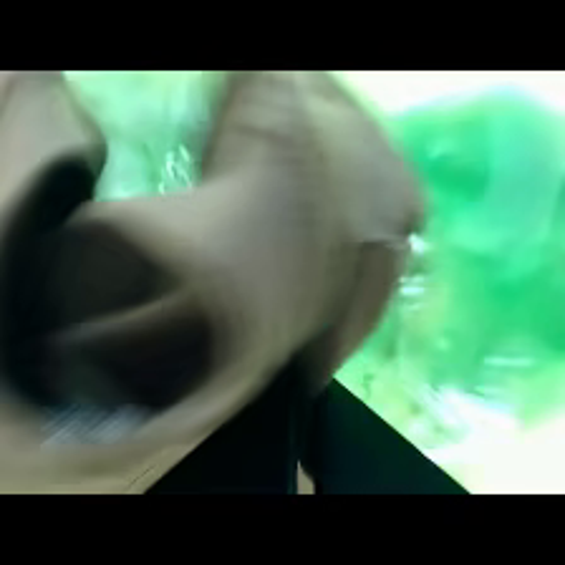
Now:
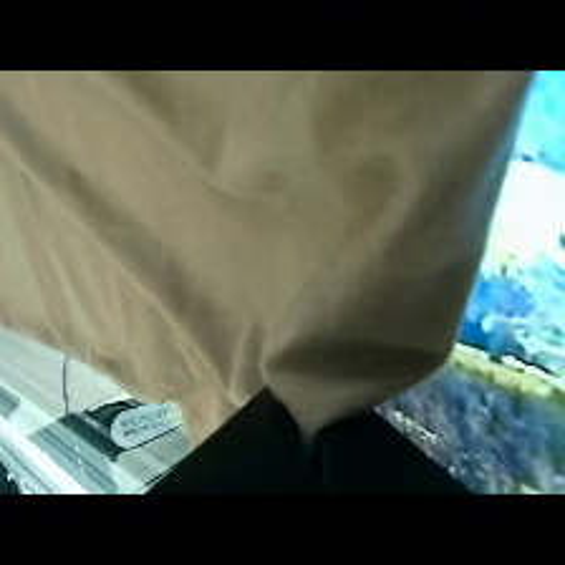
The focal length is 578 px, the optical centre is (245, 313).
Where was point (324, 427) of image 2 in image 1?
on the gripper
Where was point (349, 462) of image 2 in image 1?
on the gripper
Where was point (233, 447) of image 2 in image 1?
on the gripper
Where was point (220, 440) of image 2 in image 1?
on the gripper
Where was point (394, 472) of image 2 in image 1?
on the gripper
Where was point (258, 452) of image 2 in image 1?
on the gripper
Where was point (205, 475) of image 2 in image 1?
on the gripper
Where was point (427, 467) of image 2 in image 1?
on the gripper
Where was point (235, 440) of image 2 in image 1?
on the gripper
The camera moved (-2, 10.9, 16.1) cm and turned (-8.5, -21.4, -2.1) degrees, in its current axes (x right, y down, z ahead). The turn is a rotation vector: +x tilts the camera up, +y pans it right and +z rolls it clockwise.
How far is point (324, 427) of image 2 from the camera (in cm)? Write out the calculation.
Same point in image 1: it moves with the camera, so can't triangulate
Depth ≈ 13.2 cm
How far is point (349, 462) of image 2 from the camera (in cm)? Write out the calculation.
Same point in image 1: it moves with the camera, so can't triangulate
Depth ≈ 11.3 cm
